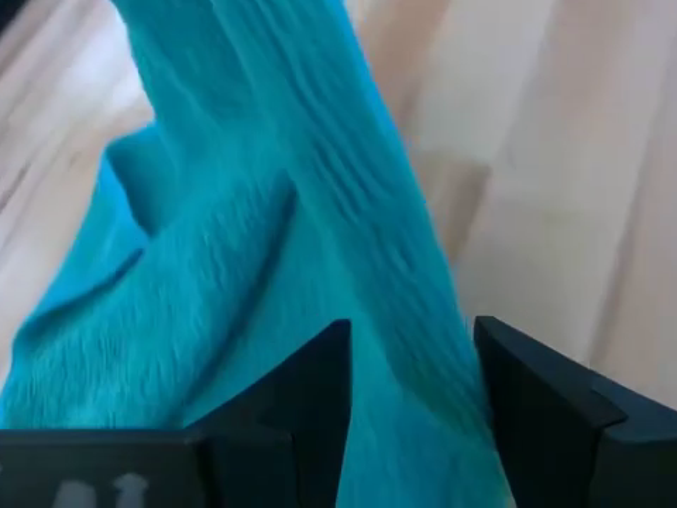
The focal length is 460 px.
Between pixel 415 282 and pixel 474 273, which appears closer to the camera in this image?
pixel 415 282

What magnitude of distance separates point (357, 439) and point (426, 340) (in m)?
0.048

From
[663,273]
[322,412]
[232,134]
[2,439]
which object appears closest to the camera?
[2,439]

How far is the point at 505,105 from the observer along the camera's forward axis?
0.528ft

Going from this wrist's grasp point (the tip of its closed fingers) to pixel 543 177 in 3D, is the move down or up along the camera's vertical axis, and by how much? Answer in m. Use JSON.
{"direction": "up", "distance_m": 0.045}

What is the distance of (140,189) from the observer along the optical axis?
0.670 feet

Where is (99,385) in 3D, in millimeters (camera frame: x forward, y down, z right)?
(169, 48, -86)

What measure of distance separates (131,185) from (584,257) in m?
0.182

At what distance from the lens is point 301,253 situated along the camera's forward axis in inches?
6.48

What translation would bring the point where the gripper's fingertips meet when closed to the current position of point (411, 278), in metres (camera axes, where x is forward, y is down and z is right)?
(-0.011, -0.015, -0.002)

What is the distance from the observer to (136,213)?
200mm

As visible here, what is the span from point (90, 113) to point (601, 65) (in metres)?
0.261

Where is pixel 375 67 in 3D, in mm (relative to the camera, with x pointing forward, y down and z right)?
(195, -80, 16)

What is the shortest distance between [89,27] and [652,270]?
0.357 metres

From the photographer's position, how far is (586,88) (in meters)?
0.151

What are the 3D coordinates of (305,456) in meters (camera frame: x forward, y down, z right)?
(0.063, 0.028, -0.005)

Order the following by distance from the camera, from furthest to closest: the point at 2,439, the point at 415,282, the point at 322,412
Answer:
the point at 415,282, the point at 322,412, the point at 2,439

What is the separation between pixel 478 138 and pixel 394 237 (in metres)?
0.082

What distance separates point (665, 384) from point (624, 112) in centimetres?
8.6

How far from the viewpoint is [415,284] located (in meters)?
0.098

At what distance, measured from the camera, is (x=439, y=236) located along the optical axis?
150 mm

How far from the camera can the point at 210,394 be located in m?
0.155

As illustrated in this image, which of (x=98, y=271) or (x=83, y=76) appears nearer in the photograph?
(x=98, y=271)

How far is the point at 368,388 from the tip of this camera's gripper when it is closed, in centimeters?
3.3

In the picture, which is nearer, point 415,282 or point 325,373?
point 325,373

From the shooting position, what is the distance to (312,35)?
0.090 m

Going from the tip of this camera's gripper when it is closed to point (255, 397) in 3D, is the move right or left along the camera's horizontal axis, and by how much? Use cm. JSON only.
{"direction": "left", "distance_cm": 2.9}
